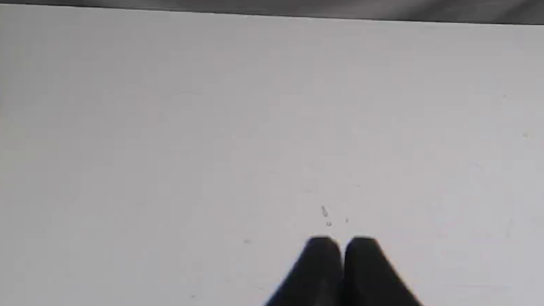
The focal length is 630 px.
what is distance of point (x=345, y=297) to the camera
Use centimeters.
Depth: 9.7 cm.
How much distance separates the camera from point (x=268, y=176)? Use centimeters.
Maybe 42.6 cm.
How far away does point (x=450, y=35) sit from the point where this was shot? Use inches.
Its depth is about 24.2 in.
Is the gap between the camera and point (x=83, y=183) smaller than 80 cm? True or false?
True
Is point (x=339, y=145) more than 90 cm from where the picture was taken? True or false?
False
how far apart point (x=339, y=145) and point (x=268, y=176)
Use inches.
approx 2.5 in
